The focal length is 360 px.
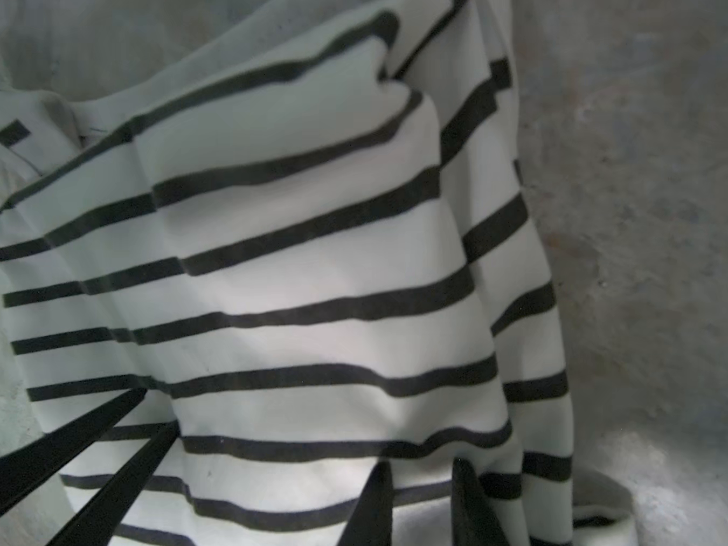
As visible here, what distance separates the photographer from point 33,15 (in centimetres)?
14.6

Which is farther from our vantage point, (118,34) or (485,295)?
(118,34)

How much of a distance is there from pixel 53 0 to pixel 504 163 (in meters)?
0.16

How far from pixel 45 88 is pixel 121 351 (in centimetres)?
9.5

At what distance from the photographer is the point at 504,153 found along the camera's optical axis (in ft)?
0.25

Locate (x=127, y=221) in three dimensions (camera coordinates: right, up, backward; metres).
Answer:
(-0.073, 0.015, -0.125)

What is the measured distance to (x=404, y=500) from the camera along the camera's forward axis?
9.4 centimetres

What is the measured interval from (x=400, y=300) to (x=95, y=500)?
11.3 centimetres

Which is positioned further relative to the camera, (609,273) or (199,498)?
(199,498)

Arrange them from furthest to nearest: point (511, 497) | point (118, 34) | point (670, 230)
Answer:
point (118, 34)
point (511, 497)
point (670, 230)

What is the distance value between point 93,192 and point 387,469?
12.3 cm

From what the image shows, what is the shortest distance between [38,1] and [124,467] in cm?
15.2

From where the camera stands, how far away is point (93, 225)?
13.4 centimetres

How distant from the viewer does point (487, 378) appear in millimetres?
83

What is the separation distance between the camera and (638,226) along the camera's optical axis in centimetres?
6.8

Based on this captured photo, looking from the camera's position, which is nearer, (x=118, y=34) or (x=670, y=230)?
(x=670, y=230)

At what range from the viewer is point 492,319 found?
0.08 meters

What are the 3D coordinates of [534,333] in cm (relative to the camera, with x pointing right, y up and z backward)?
(4.1, -1.3, -8.1)

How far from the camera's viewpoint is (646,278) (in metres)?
0.07

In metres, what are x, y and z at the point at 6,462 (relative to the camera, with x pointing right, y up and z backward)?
(-0.102, -0.051, -0.119)

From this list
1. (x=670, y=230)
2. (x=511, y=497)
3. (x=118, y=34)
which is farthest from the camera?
(x=118, y=34)

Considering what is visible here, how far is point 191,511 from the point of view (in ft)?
0.48

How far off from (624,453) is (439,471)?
0.04 metres
